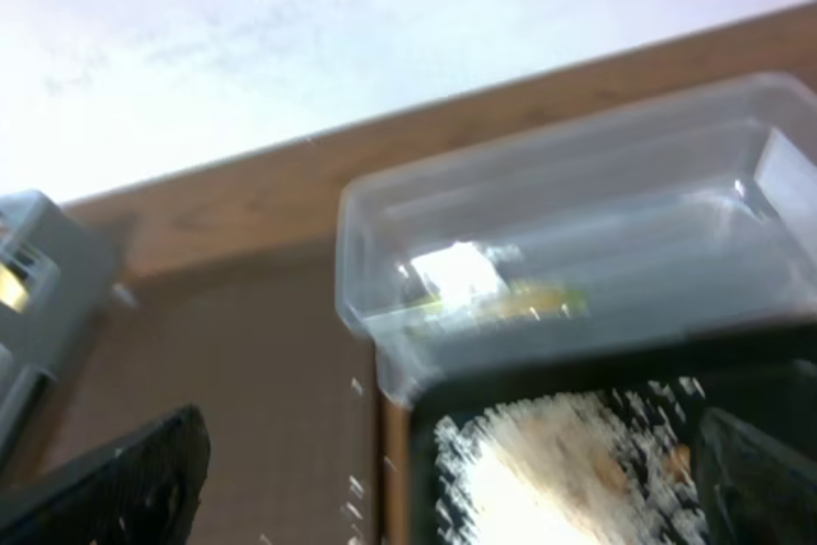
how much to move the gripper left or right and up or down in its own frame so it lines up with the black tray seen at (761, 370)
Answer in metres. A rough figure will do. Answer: 0.20m to the right, then 0.11m down
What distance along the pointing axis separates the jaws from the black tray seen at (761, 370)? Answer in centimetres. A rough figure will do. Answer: 18cm
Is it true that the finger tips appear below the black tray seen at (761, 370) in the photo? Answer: yes
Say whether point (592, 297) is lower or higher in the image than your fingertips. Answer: higher
